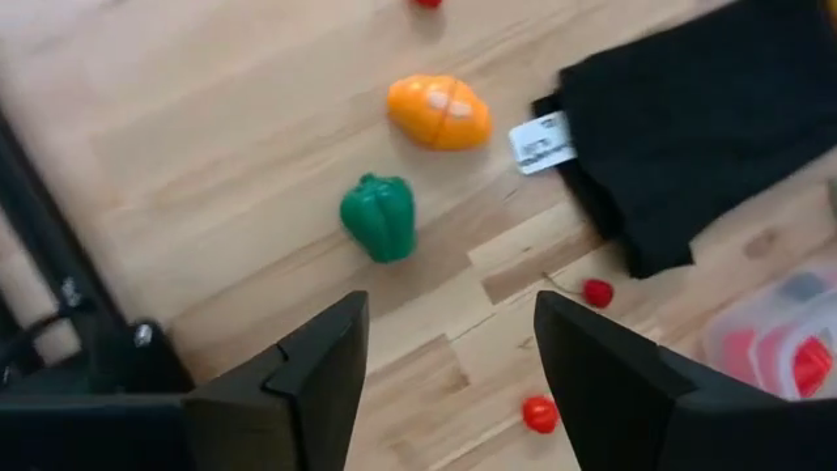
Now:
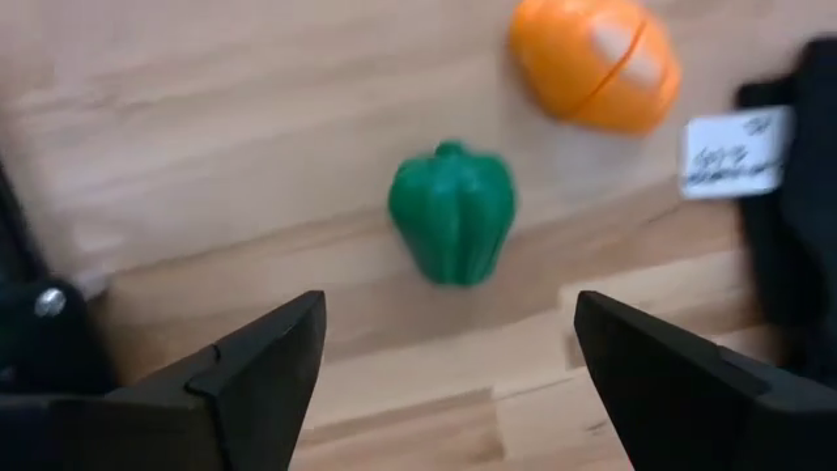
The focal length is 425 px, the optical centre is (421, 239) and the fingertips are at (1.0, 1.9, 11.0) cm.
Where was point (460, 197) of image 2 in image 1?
[379, 202]
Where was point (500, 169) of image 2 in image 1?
[400, 183]
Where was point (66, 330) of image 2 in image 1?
[155, 356]
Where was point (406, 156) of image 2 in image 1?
[345, 192]
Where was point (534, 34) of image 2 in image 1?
[400, 105]
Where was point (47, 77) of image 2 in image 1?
[115, 199]
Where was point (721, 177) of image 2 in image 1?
[540, 158]
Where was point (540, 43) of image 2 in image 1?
[405, 109]
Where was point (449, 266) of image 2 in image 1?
[386, 249]
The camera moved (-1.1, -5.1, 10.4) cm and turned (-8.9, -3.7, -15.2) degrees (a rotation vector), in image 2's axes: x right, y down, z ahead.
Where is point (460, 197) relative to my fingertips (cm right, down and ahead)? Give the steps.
Same point in image 1: (379, 202)
Lens distortion: small
Corrected for the turn = (379, 202) rotated by (8.9, 3.7, 15.2) degrees = (426, 129)
Parallax in y = 129 - 197 = -68 px
Pixels from centre = 129 - 239 = -110 px
Depth = (focal length * move down - pixels from centre * move ahead) / parallax = (425 * (-5.1) - (-110) * 10.4) / (-68) = (-2167.5 - (-1144)) / (-68) = -1023.5 / (-68) = 15.1 cm
Right of the camera = (x - centre x) * depth / focal length = (460 - 421) * 15.1 / 425 = 1.4 cm
Down from the camera = (y - centre y) * depth / focal length = (197 - 239) * 15.1 / 425 = -1.5 cm
From the fingertips = (right, down, depth) - fingertips = (1.4, -1.5, 15.1) - (1.0, 1.9, 11.0) = (0.4, -3.4, 4.1) cm
Would closing now pinch that exact spot? no
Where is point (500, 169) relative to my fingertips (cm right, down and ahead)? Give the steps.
Same point in image 1: (400, 183)
Lens distortion: small
Corrected for the turn = (400, 183) rotated by (8.9, 3.7, 15.2) degrees = (452, 115)
Parallax in y = 115 - 169 = -54 px
Pixels from centre = 115 - 239 = -124 px
Depth = (focal length * move down - pixels from centre * move ahead) / parallax = (425 * (-5.1) - (-124) * 10.4) / (-54) = (-2167.5 - (-1289.6)) / (-54) = -877.9 / (-54) = 16.3 cm
Right of the camera = (x - centre x) * depth / focal length = (500 - 421) * 16.3 / 425 = 3.0 cm
Down from the camera = (y - centre y) * depth / focal length = (169 - 239) * 16.3 / 425 = -2.7 cm
From the fingertips = (right, down, depth) - fingertips = (3.0, -2.7, 16.3) - (1.0, 1.9, 11.0) = (2.0, -4.6, 5.3) cm
Would closing now pinch that exact spot? no
